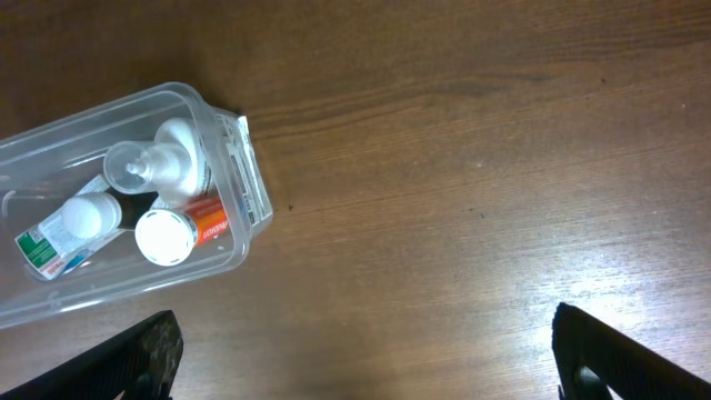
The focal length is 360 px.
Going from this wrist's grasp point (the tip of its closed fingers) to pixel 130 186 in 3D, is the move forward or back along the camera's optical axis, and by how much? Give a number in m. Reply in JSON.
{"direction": "forward", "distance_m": 0.109}

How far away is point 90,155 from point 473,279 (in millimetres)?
390

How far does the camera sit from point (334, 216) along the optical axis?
13.38 inches

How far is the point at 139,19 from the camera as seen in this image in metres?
0.333

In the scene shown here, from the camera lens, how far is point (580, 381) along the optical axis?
80mm

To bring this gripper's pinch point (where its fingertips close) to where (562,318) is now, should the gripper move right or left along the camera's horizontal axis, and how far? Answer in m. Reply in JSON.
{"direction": "right", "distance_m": 0.051}

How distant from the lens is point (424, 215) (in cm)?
33.0

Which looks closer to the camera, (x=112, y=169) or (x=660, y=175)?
(x=112, y=169)

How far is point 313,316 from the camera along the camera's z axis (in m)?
0.358

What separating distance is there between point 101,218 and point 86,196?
1.8cm

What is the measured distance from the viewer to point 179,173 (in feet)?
0.759

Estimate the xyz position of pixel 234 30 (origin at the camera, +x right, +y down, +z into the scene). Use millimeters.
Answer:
(-106, -152, 324)

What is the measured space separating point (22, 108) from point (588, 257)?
1.845 feet

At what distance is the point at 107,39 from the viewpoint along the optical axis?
1.113 ft

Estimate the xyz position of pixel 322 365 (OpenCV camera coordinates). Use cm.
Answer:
(-3.0, 16.9, 36.5)

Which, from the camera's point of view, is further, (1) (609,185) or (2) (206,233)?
(1) (609,185)

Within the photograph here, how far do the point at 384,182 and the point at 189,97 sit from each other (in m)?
0.174

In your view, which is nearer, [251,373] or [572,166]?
[572,166]

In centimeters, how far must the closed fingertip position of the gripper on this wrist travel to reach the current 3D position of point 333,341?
28.7

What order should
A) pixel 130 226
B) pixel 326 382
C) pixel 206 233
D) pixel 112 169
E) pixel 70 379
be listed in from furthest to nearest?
pixel 326 382 → pixel 130 226 → pixel 206 233 → pixel 112 169 → pixel 70 379

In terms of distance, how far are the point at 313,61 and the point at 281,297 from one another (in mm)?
226

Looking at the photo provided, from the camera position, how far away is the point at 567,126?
305mm

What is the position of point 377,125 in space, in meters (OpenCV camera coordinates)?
(0.022, -0.066, 0.322)

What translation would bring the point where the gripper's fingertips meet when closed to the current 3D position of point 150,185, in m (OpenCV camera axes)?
(-0.120, -0.043, 0.119)

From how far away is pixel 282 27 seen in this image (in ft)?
1.047

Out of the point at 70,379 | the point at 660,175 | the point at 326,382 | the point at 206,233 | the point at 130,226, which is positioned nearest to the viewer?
the point at 70,379

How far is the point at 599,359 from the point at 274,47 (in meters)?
0.325
